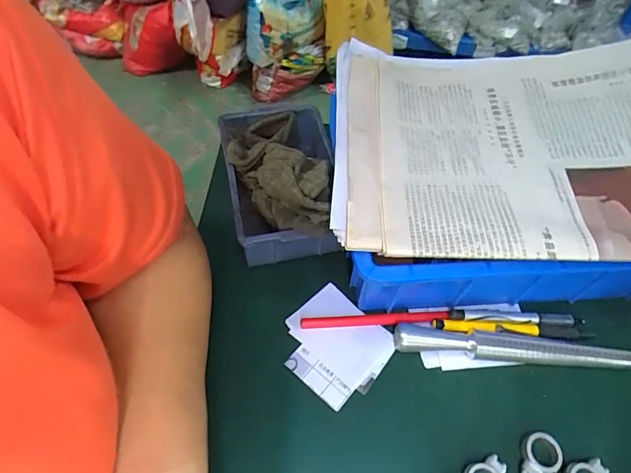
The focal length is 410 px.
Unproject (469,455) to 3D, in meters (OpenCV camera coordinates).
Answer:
(0.110, 0.157, 0.289)

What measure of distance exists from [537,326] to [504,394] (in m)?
0.065

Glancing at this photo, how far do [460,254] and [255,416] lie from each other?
18.6cm

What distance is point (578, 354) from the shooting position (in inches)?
12.58

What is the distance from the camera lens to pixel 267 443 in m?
0.291

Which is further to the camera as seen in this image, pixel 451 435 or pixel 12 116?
pixel 451 435

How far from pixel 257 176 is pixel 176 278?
0.109m

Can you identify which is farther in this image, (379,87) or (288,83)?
(288,83)

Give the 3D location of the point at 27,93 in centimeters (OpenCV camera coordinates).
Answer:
(-10.9, -5.4, 16.1)

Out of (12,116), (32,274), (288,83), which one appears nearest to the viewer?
(12,116)

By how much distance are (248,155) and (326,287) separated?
0.442 feet

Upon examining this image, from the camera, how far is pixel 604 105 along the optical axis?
1.035 ft

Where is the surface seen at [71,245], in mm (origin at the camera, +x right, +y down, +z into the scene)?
(-117, 4, 202)

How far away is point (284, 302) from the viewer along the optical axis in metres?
0.350

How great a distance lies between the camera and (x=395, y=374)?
32.1 centimetres

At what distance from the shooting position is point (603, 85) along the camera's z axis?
0.320 m

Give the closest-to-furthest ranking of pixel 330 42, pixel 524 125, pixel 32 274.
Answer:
1. pixel 32 274
2. pixel 524 125
3. pixel 330 42

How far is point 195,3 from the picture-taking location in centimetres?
189.8

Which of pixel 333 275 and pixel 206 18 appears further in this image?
pixel 206 18

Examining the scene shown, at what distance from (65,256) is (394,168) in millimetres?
211

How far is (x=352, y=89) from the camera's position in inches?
14.31

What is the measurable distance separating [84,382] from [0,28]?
0.148 meters

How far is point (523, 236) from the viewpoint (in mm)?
266
